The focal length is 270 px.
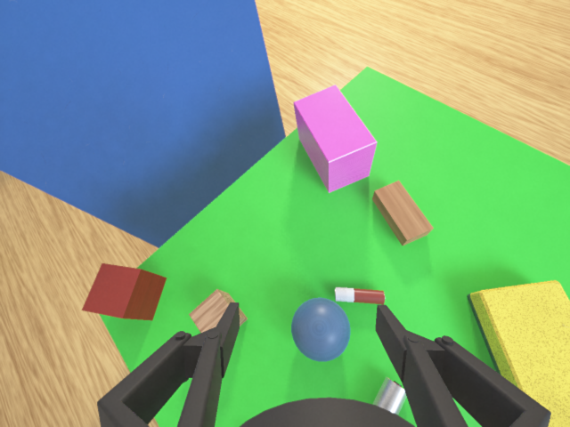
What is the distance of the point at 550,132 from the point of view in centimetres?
98.2

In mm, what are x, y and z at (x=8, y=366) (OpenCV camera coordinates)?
(-979, 544, 940)

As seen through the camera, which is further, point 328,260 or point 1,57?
point 1,57

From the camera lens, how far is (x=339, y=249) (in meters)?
0.315

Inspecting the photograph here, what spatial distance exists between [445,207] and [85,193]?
0.643 meters

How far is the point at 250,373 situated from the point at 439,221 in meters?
0.269

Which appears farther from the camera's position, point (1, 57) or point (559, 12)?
point (559, 12)

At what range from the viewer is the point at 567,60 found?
1.100 meters

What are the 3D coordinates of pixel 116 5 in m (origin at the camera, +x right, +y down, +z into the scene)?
(-0.252, -0.311, 0.396)

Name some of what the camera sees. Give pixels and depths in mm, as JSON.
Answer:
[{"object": "ball", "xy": [321, 329], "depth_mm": 232}, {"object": "block", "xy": [402, 213], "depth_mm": 299}, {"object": "battery", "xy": [360, 295], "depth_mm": 278}, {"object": "cube", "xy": [213, 310], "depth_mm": 272}, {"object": "sponge", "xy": [529, 341], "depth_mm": 228}]

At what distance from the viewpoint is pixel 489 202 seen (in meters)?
0.310

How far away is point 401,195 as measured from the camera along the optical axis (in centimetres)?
30.8

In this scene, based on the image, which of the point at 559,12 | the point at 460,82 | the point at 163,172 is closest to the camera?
the point at 163,172

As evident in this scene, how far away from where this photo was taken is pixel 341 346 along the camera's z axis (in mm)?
235

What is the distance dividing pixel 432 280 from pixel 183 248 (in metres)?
0.300

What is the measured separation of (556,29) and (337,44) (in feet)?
3.117

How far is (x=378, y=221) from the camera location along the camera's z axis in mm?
322

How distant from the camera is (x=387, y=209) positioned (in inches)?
11.95
